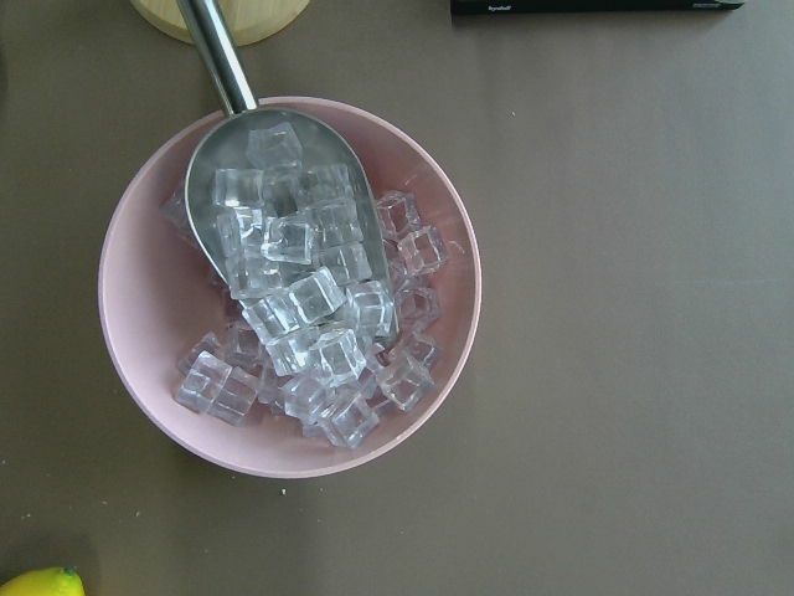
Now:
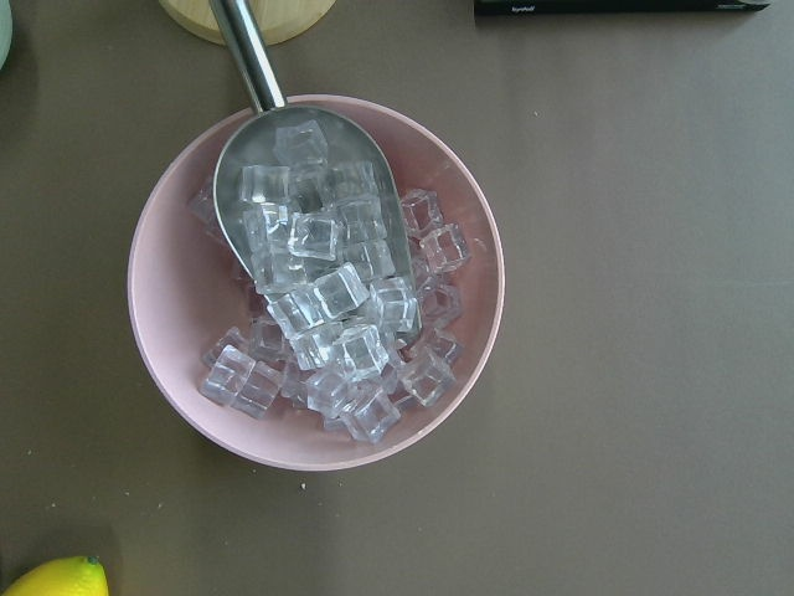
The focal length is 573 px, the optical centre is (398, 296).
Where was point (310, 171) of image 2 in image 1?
[284, 174]
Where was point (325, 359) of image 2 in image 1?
[302, 365]
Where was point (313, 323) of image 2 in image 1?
[289, 328]
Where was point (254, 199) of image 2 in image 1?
[228, 203]
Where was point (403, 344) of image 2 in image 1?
[381, 348]
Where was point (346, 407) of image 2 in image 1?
[324, 413]
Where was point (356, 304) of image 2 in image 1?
[332, 309]
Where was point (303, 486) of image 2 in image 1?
[283, 492]
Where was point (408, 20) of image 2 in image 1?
[385, 19]
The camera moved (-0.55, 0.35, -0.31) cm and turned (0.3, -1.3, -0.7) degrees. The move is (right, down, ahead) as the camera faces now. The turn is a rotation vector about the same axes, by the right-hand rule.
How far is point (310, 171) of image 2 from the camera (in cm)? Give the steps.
In image 1: (284, 174)
Lens distortion: small
Corrected for the turn = (284, 174) rotated by (-0.3, 1.3, 0.7) degrees = (299, 176)
Parallax in x = 299 - 310 = -11 px
Pixels from centre = 299 - 398 = -99 px
Depth = (focal length * move right - pixels from centre * move ahead) / parallax = (573 * (-0.55) - (-99) * (-0.31)) / (-11) = (-315.15 - 30.69) / (-11) = -345.84 / (-11) = 31.4 cm
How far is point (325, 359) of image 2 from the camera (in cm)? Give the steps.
In image 1: (302, 365)
Lens distortion: small
Corrected for the turn = (302, 365) rotated by (-0.3, 1.3, 0.7) degrees = (314, 367)
Parallax in x = 314 - 325 = -11 px
Pixels from centre = 314 - 398 = -84 px
Depth = (focal length * move right - pixels from centre * move ahead) / parallax = (573 * (-0.55) - (-84) * (-0.31)) / (-11) = (-315.15 - 26.04) / (-11) = -341.19 / (-11) = 31.0 cm
